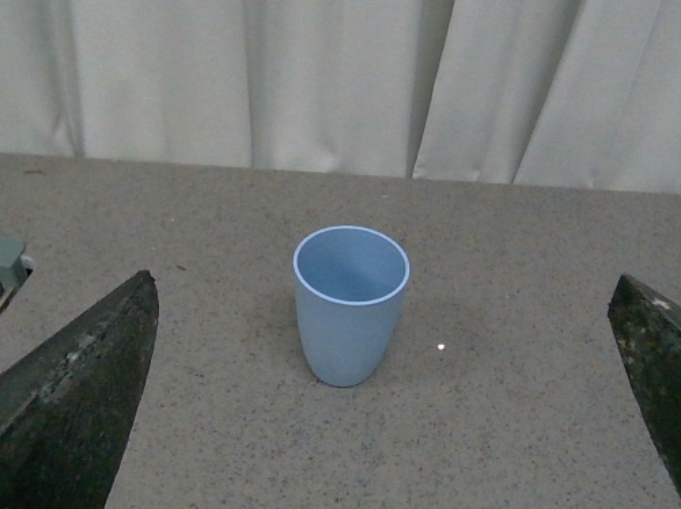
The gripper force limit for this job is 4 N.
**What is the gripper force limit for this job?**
The gripper force limit is 4 N.

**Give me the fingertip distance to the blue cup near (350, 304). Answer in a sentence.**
The blue cup near (350, 304) is 237 millimeters away.

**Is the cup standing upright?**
Yes, the cup is standing upright.

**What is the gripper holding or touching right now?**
Nothing, it is empty.

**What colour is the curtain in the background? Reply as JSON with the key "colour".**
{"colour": "white"}

